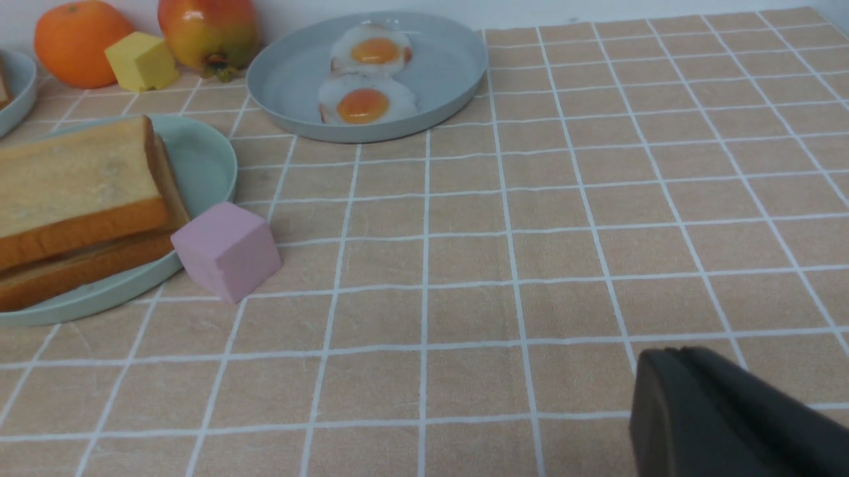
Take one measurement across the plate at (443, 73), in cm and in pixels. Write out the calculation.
Real size ≈ 18.4 cm
Edge pixels: (250, 93), (487, 61)
Size in the image = √((487 - 250)² + (93 - 61)²) = 239 px
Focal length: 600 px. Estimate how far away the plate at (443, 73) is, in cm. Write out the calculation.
Depth = focal length · real size / size in the image = 600 · 18.4 / 239 = 46.2 cm
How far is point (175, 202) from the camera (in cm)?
34.4
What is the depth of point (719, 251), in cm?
32.4
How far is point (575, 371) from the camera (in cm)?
27.5
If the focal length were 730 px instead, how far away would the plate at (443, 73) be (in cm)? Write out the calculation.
Depth = focal length · real size / size in the image = 730 · 18.4 / 239 = 56.2 cm
